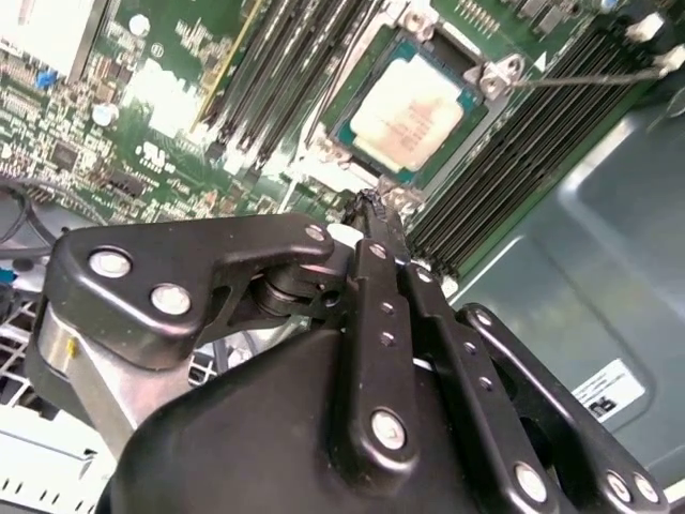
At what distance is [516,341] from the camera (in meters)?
0.121

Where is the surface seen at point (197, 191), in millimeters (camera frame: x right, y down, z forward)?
(-77, -34, 228)

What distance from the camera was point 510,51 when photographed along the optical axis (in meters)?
0.195

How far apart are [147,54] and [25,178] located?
95 mm

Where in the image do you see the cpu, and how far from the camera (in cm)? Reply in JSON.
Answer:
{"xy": [412, 112], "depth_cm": 20.0}

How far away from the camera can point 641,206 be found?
0.607ft

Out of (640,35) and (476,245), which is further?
(476,245)

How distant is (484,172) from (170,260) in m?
0.186

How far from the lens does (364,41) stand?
0.625ft

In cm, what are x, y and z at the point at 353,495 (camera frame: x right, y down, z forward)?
(0.2, 3.5, 6.0)

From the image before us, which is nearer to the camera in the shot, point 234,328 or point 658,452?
point 234,328

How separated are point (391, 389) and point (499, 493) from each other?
0.072 ft

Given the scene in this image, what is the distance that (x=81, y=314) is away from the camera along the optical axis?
6.8 centimetres

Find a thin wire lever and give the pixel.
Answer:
[583,78]

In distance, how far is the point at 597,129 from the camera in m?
0.214

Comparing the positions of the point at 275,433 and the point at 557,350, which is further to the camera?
the point at 557,350

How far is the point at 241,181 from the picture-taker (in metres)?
0.226

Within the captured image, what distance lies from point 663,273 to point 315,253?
5.45 inches

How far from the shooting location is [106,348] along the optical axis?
0.232ft
